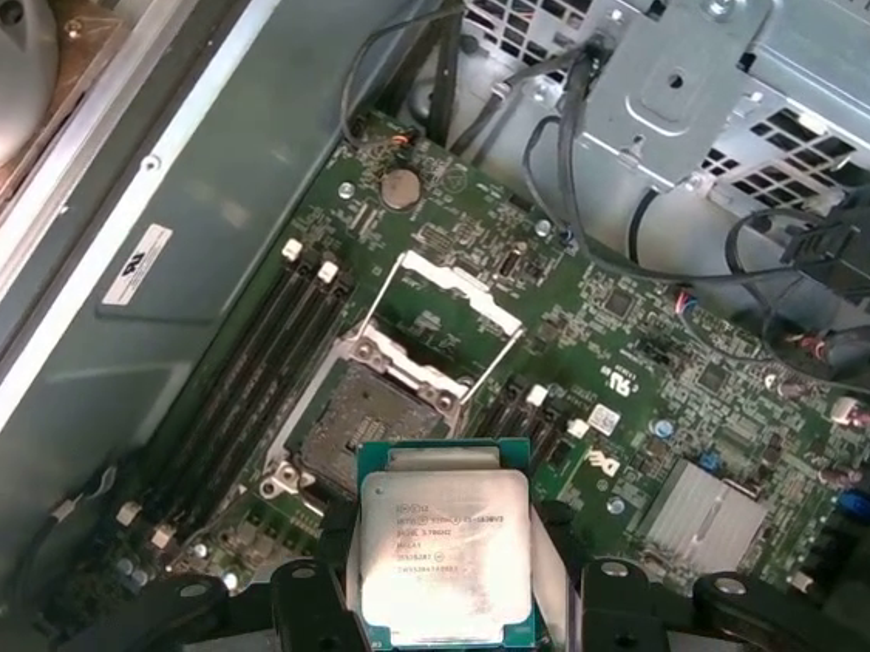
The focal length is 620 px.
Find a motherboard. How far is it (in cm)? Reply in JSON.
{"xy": [418, 305], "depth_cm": 30.7}
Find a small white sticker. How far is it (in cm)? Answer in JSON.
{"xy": [146, 254], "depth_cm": 20.1}
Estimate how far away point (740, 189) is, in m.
0.311
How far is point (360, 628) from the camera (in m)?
0.094
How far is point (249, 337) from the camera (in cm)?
30.5
